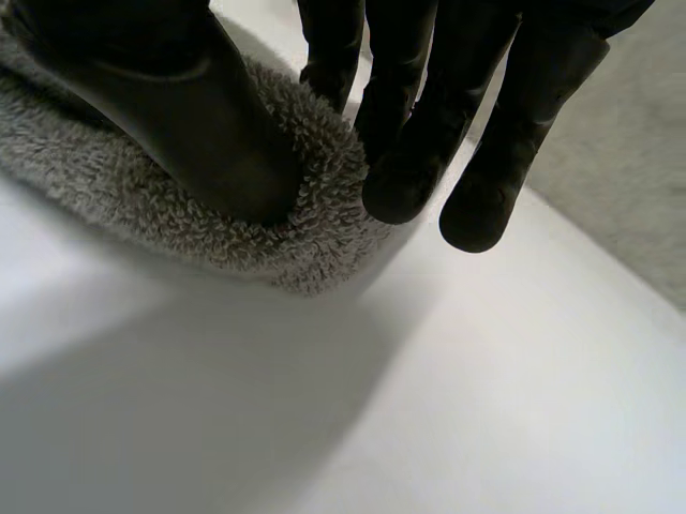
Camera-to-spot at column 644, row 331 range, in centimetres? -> ~44.2 cm
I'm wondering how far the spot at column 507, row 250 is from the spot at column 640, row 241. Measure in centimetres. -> ~24.9 cm
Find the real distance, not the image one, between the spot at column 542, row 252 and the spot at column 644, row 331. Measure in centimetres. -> ~13.2 cm
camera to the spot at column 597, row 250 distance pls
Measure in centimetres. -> ~54.1 cm
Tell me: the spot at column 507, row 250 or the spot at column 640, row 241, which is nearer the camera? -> the spot at column 507, row 250
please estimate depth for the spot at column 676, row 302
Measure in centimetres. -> ~53.4 cm
